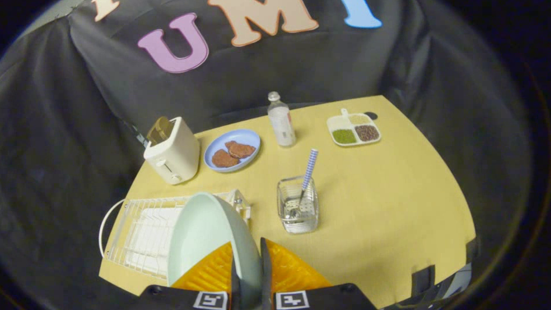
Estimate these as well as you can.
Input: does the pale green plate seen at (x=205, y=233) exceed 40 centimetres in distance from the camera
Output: no
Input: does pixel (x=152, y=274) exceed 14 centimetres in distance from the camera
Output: yes
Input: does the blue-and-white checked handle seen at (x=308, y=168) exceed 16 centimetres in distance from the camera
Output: yes
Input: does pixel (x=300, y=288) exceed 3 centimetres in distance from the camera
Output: yes
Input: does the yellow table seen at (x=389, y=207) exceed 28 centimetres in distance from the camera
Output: yes
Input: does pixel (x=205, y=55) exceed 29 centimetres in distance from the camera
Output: yes
